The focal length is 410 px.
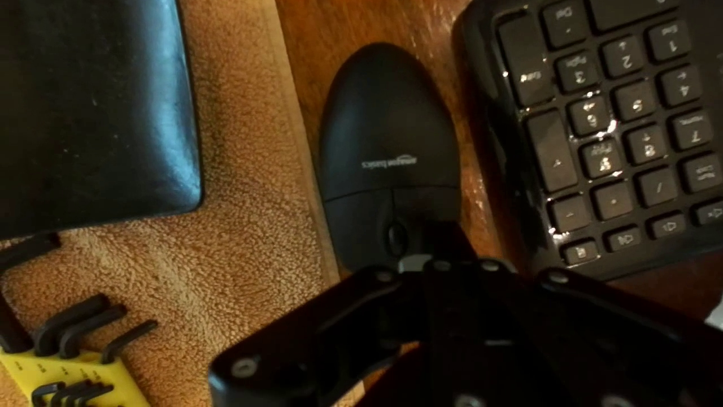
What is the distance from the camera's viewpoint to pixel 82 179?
17.8 cm

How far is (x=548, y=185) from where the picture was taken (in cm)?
17.6

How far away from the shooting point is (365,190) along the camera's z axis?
17.3 cm

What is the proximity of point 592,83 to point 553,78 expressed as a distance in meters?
0.015

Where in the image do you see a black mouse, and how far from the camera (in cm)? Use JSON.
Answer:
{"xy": [390, 141], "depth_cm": 16.7}

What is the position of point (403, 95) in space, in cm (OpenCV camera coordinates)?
(1.6, -4.5, 17.0)

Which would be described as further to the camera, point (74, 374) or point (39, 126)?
point (74, 374)

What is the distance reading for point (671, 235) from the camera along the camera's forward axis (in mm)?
179

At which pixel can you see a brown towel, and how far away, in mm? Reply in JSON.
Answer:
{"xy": [243, 198], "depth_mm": 198}

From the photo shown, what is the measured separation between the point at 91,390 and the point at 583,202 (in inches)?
9.63

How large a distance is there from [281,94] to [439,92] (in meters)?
0.072

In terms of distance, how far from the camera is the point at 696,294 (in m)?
0.207

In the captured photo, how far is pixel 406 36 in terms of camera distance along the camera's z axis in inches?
7.39

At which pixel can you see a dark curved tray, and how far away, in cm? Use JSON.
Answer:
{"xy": [96, 113], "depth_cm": 18.0}

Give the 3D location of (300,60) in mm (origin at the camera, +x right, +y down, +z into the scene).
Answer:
(-30, -66, 190)

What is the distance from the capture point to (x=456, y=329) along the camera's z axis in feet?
0.299

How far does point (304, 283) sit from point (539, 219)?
4.47 inches

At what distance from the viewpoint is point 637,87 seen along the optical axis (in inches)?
6.70

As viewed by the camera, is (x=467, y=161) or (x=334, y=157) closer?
(x=334, y=157)
